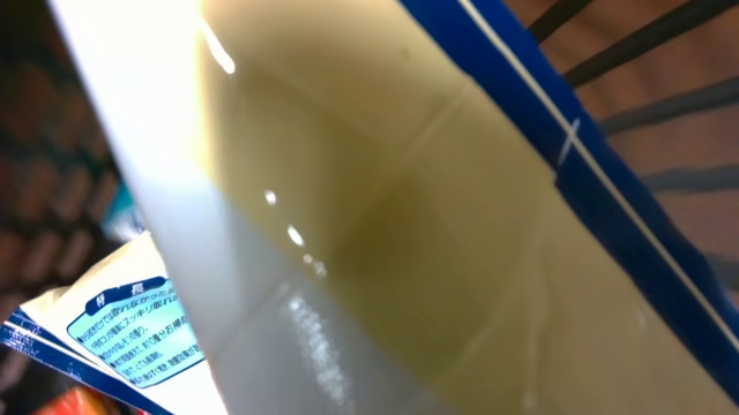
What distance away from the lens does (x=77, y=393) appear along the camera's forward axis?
22.0 cm

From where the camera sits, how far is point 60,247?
204 millimetres

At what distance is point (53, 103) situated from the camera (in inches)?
6.24

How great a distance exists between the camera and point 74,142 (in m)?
0.178

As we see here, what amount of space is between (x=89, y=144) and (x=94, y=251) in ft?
0.254

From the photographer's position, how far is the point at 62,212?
193mm

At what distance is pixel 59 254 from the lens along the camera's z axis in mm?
205

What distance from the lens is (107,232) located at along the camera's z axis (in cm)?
22.0

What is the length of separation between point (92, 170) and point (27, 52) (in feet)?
0.233

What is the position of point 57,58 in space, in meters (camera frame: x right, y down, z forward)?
(-0.128, -0.061, 0.151)

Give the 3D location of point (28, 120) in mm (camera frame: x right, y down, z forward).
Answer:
(-140, -36, 152)

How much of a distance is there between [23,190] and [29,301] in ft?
0.244

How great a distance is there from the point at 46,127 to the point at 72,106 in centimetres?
1.4

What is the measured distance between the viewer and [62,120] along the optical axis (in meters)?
0.167

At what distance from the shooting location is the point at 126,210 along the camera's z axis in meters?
0.215

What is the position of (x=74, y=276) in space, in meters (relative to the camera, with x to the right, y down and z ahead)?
(-0.179, 0.041, 0.224)
